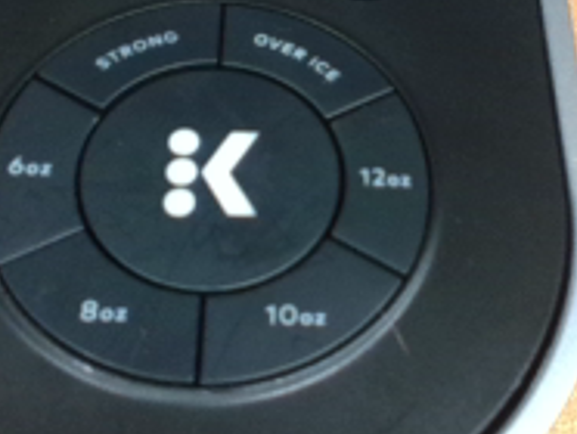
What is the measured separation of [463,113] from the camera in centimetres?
15.0

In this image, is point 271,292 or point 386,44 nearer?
point 271,292

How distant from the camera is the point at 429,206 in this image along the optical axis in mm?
142

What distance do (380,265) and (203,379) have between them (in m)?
0.030

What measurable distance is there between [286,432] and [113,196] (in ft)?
0.141

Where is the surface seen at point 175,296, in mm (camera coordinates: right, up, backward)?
(-16, -11, -133)

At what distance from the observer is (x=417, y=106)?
0.493 ft

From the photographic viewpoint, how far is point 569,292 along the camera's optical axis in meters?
0.136

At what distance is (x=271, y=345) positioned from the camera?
0.131 m

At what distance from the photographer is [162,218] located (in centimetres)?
13.9

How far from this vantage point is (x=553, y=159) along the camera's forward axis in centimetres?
14.7

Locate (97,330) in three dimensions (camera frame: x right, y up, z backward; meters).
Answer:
(-0.026, -0.015, -0.131)

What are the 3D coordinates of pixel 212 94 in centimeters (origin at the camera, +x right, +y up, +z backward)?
(-1.2, 1.9, -14.9)

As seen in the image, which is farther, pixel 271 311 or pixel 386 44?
pixel 386 44

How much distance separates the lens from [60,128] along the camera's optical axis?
145 mm

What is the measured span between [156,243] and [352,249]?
28 mm

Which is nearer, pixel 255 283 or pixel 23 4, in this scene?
pixel 255 283

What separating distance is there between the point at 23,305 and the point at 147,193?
0.023 metres

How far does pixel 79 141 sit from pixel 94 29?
0.021 meters

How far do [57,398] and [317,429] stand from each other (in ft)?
0.113

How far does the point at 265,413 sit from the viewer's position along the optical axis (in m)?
0.127
